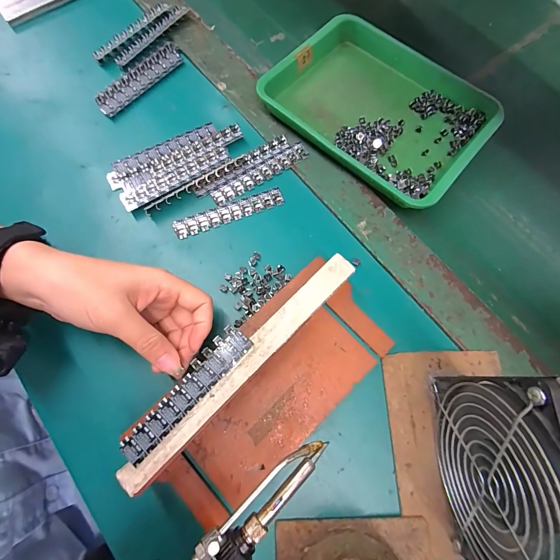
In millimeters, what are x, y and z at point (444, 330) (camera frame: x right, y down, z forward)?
(144, 44, 271)

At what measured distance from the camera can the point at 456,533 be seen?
0.223 metres

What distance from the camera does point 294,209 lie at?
0.306m

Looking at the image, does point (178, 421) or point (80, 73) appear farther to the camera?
point (80, 73)

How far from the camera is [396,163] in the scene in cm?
31.7

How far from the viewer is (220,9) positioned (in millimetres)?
403

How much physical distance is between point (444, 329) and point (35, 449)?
1.169ft

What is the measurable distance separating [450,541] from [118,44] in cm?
56.8

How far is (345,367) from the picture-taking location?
0.256m

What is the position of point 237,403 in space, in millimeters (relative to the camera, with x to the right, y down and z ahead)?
(-33, 98, 245)

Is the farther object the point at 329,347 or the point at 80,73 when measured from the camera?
the point at 80,73

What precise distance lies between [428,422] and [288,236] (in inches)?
7.74

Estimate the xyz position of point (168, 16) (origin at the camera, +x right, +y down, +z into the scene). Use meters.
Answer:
(-0.133, -0.313, 0.368)

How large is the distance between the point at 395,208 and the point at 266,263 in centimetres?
13.9

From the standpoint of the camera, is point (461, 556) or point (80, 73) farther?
point (80, 73)

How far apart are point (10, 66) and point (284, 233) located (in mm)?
369

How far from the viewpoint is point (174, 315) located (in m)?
0.242

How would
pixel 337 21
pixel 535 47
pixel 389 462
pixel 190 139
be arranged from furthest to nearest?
pixel 535 47
pixel 337 21
pixel 190 139
pixel 389 462

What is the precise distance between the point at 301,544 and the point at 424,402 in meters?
0.139

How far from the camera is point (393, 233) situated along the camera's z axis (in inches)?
11.72

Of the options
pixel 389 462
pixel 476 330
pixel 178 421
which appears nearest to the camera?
pixel 178 421

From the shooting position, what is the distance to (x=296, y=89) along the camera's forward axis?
1.145ft

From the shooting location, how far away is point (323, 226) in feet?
0.986
